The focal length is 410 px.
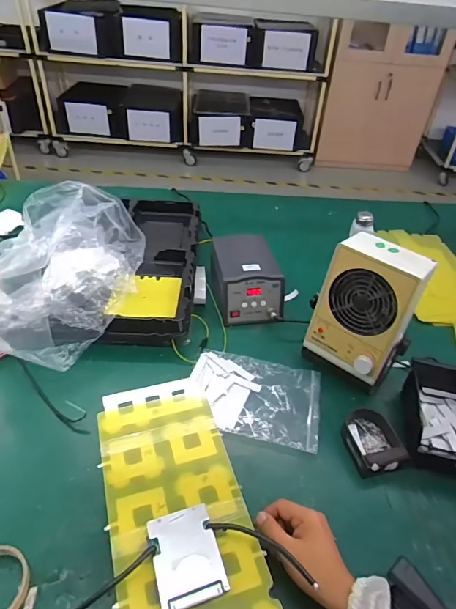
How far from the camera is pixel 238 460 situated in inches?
24.47

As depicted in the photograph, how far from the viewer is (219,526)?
0.415m

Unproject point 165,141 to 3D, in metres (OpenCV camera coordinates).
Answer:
(-0.408, -1.074, 2.705)

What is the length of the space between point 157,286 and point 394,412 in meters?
0.501

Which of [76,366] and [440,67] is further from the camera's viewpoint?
[440,67]

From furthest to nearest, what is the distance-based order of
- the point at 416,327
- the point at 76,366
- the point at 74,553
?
the point at 416,327
the point at 76,366
the point at 74,553

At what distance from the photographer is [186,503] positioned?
444 millimetres

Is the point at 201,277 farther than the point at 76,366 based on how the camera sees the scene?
Yes

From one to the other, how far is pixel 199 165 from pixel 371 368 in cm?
242.1

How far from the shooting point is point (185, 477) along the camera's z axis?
0.467 metres

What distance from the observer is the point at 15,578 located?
0.495 metres

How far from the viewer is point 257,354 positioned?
81.1 cm

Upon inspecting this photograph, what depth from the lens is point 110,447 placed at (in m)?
0.485

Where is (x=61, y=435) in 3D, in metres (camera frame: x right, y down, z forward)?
(-0.258, 0.202, 0.653)

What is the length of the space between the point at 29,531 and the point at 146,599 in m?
0.252

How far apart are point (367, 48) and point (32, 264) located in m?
2.442

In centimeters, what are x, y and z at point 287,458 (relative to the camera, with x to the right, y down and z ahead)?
(9.0, 23.1, 62.9)

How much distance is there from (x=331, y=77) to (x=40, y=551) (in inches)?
108.25

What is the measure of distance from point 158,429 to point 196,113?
2.505 metres

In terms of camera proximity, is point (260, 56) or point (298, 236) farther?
point (260, 56)

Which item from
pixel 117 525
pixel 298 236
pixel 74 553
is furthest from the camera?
pixel 298 236

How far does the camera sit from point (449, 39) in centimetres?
226.6

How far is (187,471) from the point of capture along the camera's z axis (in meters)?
0.472
